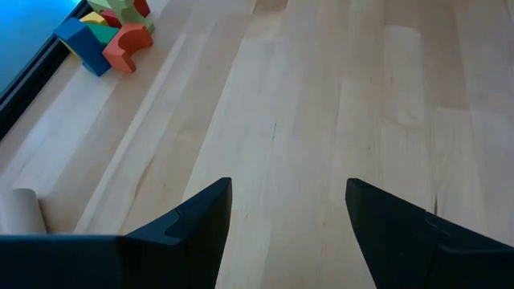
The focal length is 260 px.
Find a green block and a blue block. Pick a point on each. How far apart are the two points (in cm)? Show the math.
Green block: at (104, 32), depth ≈ 33.9 cm
Blue block: at (74, 32), depth ≈ 29.6 cm
Gap in the image plane ≈ 2.1 cm
Depth gap = 33.9 - 29.6 = 4.3 cm
Straight-line distance = √(gap in the image plane² + depth gap²) = √(2.1² + 4.3²) = 4.8 cm
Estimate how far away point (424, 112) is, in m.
0.29
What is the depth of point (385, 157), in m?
0.27
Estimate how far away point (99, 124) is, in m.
0.31
